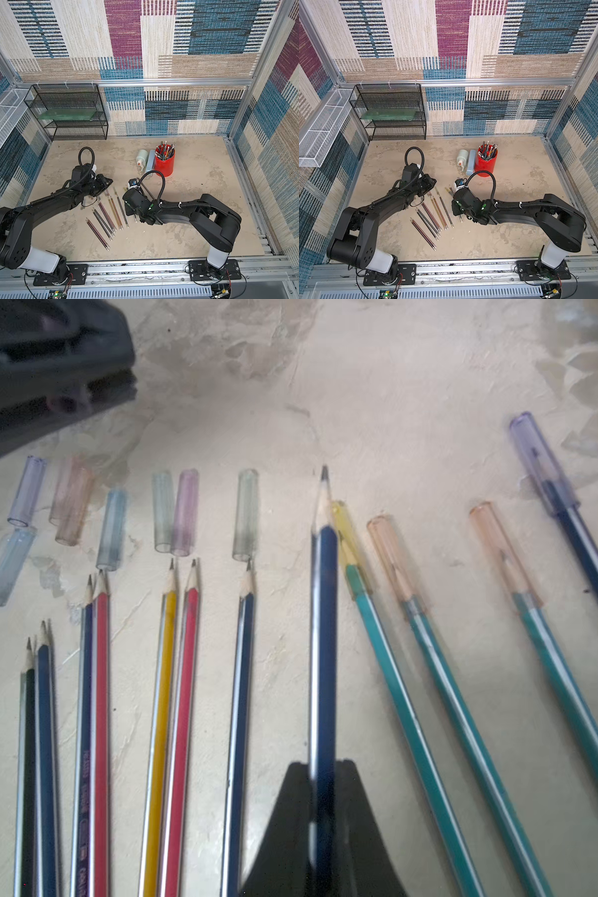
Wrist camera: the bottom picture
Question: which is nearer, the dark blue pencil at 324,609 or the surface at 347,833
Answer: The surface at 347,833

Question: Report the depth value at the surface at 181,386.
Answer: About 231 millimetres

Question: How far back from the lens is the surface at 240,689?
Answer: About 156 millimetres

Question: Work out how far the surface at 17,775 is from the surface at 336,400.
Answer: About 249 millimetres

Question: Report the depth value at the surface at 336,400.
Answer: About 189 millimetres

Question: Find the depth of the surface at 17,775.
Answer: About 180 millimetres

Question: What depth would a depth sensor at the camera report for the surface at 466,562?
Answer: About 145 millimetres

